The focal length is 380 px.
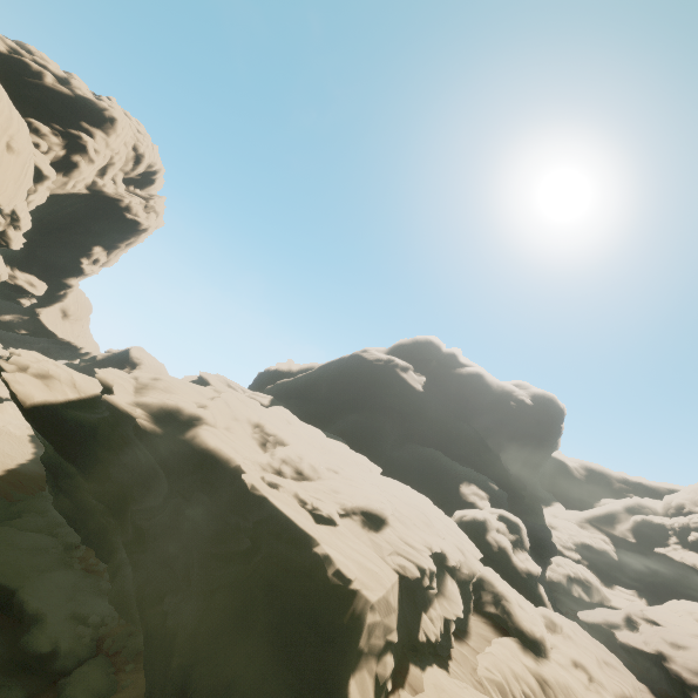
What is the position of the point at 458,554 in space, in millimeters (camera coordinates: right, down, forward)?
(7406, 14045, 25304)

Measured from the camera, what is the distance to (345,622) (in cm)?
1444

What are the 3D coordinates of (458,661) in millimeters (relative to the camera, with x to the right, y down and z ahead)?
(5877, 16902, 19902)

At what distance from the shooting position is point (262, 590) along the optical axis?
49.4ft

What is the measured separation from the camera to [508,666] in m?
21.4

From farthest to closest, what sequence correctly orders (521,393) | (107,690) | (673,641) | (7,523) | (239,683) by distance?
(521,393) → (673,641) → (7,523) → (107,690) → (239,683)

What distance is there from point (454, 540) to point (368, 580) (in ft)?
42.7

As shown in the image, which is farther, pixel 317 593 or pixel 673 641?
pixel 673 641

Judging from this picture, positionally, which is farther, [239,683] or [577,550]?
[577,550]

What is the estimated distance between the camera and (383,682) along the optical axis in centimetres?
1445

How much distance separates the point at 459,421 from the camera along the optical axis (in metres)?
60.5

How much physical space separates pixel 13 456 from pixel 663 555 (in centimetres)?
9213

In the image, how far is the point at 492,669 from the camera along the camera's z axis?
20.7 metres

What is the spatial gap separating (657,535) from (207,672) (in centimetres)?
7990

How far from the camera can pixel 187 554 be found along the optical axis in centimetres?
1760

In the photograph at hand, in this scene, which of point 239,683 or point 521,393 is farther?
point 521,393

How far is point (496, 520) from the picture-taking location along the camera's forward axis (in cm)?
3785

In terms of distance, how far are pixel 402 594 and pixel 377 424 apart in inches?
1329

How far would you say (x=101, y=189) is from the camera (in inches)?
2185

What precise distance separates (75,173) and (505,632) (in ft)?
218

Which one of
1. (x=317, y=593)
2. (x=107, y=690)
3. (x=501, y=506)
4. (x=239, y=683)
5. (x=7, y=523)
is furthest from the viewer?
(x=501, y=506)

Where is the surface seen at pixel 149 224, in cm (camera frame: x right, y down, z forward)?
(-3389, -2090, 6363)

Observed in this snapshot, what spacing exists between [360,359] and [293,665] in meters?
50.8
